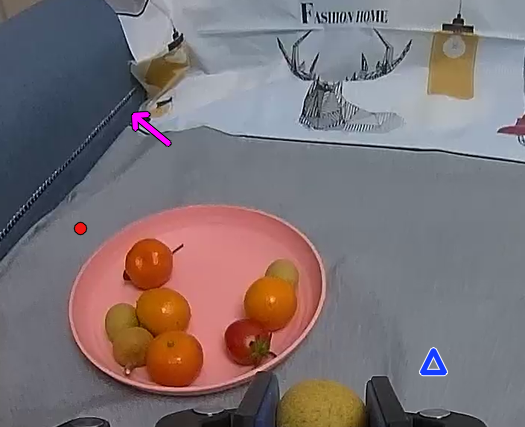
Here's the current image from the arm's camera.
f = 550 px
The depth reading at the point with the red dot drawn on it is 0.52 metres.
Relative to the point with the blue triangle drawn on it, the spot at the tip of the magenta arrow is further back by 0.36 metres.
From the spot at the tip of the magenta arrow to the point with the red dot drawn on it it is 0.26 metres.
